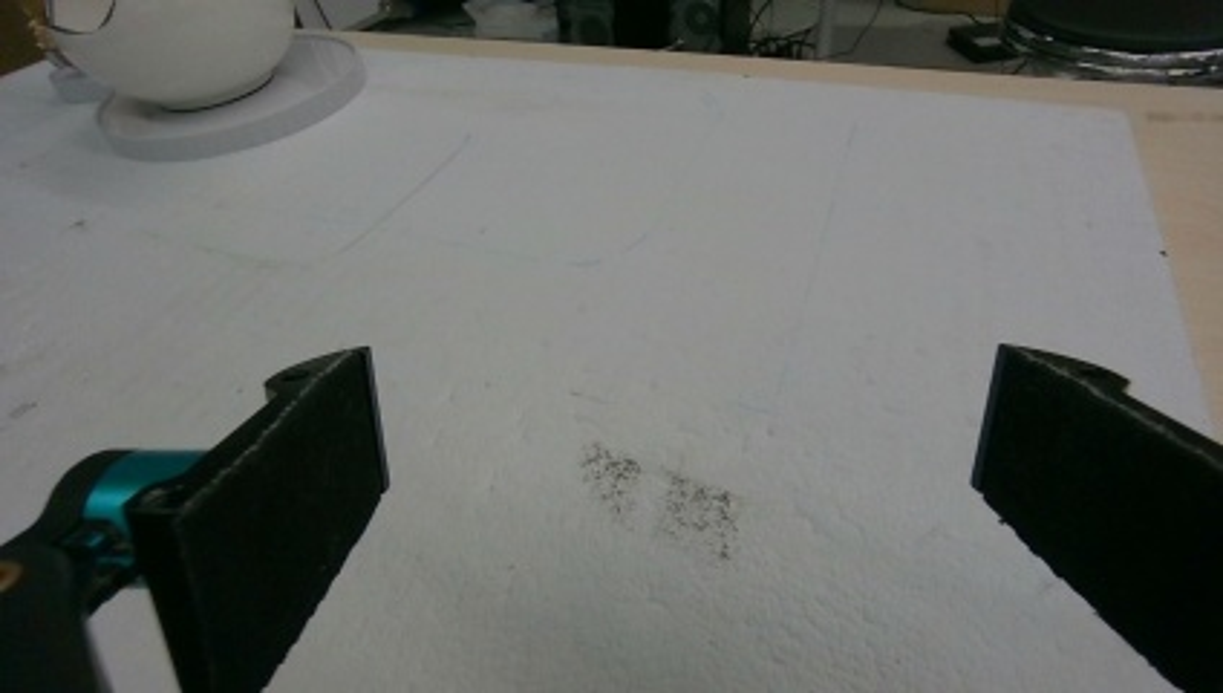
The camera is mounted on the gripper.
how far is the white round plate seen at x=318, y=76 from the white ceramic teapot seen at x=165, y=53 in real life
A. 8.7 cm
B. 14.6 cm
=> A
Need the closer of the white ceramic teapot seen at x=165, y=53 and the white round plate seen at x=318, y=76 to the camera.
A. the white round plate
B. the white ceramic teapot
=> B
